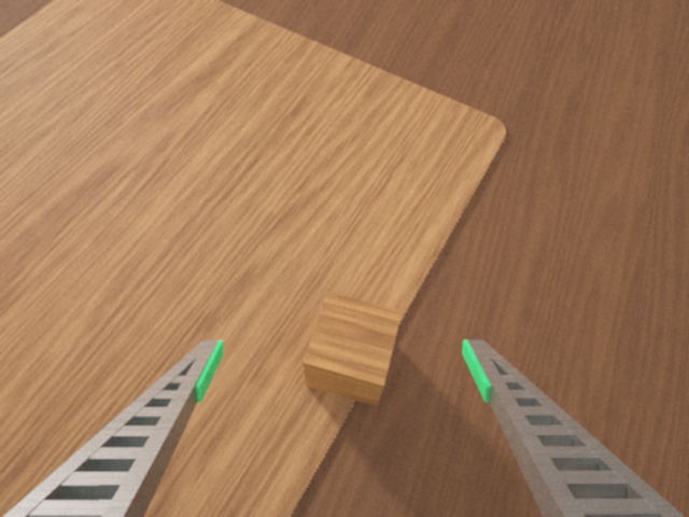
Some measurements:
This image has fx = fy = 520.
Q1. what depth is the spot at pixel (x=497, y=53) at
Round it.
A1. About 0.29 m.

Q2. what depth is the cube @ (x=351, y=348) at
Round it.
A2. About 0.18 m.

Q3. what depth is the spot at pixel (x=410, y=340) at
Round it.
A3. About 0.21 m.

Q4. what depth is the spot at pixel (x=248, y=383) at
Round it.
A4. About 0.20 m.

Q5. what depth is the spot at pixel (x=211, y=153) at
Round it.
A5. About 0.25 m.

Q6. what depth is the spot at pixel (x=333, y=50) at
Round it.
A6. About 0.29 m.

